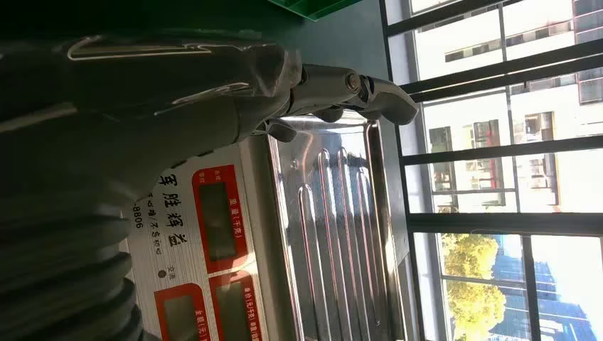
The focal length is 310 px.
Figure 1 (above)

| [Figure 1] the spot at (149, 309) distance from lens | 7.2 inches. |
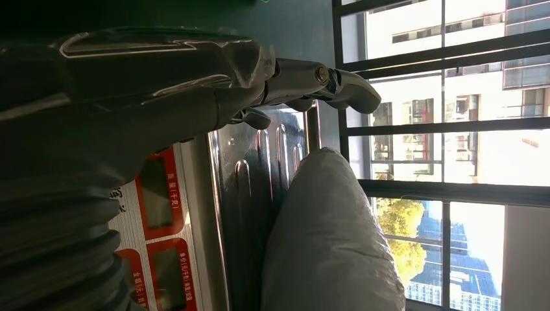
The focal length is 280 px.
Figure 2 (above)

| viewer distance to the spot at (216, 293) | 8.8 inches. |
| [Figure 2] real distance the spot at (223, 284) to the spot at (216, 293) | 0.3 inches. |
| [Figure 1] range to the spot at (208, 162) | 7.7 inches. |
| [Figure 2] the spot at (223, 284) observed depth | 8.8 inches. |
